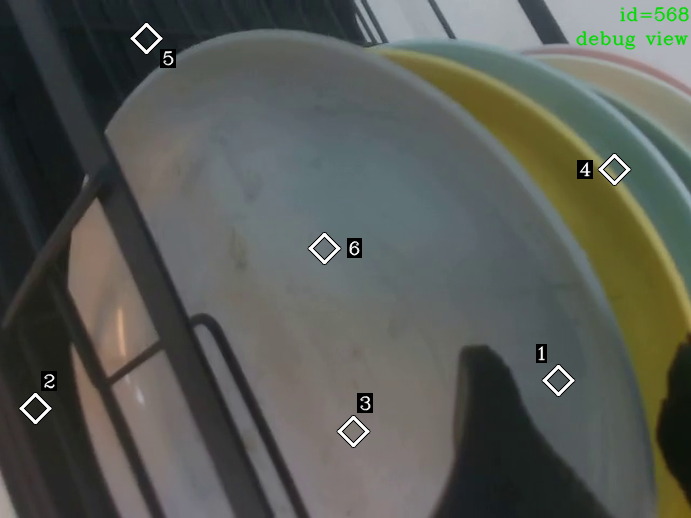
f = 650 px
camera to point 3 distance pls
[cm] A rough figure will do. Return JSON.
{"result_cm": 17}
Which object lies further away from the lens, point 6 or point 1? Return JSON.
{"result": "point 6"}
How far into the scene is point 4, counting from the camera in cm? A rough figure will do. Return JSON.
{"result_cm": 16}
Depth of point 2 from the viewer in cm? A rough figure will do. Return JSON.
{"result_cm": 22}
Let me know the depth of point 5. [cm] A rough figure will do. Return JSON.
{"result_cm": 31}
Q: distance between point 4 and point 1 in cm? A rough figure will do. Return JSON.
{"result_cm": 6}
